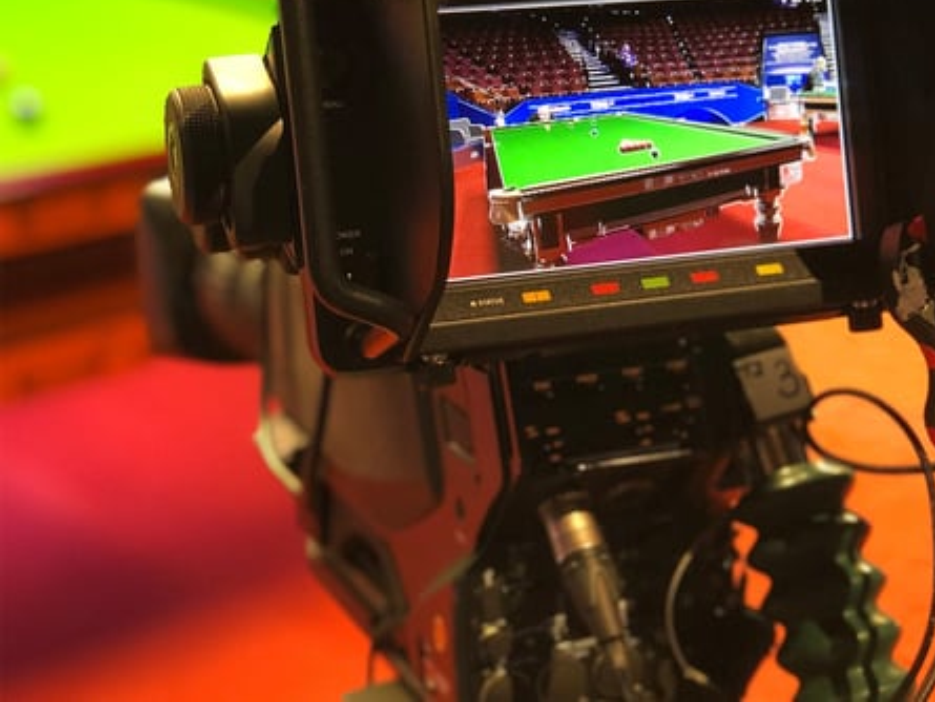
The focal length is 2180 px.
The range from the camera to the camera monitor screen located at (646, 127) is 88.7 cm.
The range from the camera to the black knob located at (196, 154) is 85.8 cm.
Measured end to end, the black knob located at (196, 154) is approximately 5.4 cm.
